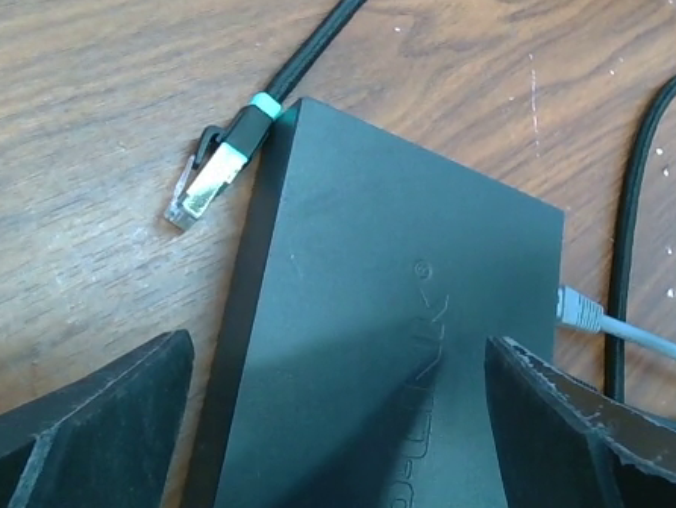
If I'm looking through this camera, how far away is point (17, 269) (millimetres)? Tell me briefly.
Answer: Point (17, 269) sits 141 millimetres from the camera.
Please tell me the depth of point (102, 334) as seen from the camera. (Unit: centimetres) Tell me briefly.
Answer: The camera sees point (102, 334) at a depth of 14.7 centimetres.
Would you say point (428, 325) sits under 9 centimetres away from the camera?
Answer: No.
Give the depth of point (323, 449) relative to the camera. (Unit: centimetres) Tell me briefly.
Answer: From the viewpoint of this photo, point (323, 449) is 14.3 centimetres away.
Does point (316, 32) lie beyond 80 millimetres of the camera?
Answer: Yes.
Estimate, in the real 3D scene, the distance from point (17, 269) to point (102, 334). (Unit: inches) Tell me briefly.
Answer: A string stretched from point (17, 269) to point (102, 334) would measure 1.0 inches.
